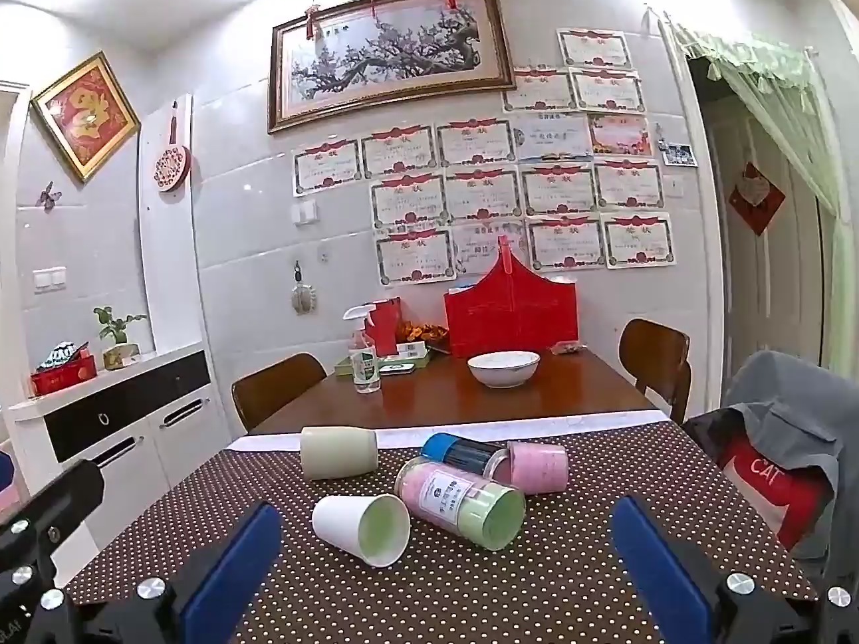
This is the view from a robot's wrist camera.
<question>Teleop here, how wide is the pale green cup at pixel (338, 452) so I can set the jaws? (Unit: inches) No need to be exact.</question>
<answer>3</answer>
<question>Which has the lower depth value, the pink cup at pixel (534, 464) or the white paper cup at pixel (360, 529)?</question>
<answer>white paper cup</answer>
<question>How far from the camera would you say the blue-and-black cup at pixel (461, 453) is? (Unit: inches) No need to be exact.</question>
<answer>19</answer>
